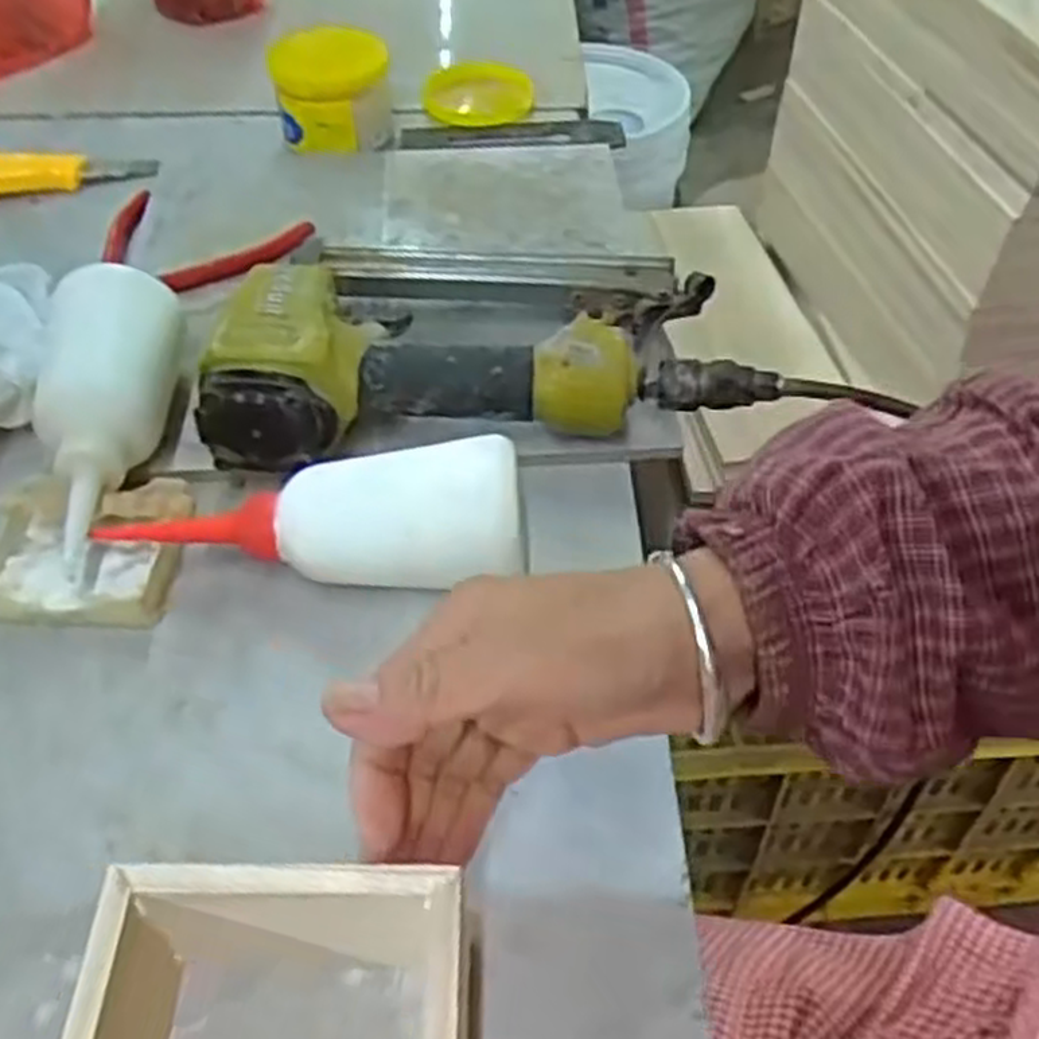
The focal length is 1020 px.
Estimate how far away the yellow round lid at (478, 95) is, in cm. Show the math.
Opposite edges: (422, 95), (534, 95)
True size ≈ 8.3 cm
Size in the image = 534 - 422 = 112 px
Depth = focal length × true size / size in the image = 1020 × 8.3 / 112 = 75.6 cm
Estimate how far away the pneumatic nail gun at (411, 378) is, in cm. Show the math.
Opposite edges: (204, 355), (669, 378)
True size ≈ 23.0 cm
Size in the image = √((669 - 204)² + (378 - 355)²) = 466 px
Depth = focal length × true size / size in the image = 1020 × 23.0 / 466 = 50.3 cm
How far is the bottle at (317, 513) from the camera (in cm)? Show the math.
Opposite edges: (92, 538), (517, 464)
True size ≈ 18.0 cm
Size in the image = √((517 - 92)² + (538 - 464)²) = 431 px
Depth = focal length × true size / size in the image = 1020 × 18.0 / 431 = 42.6 cm
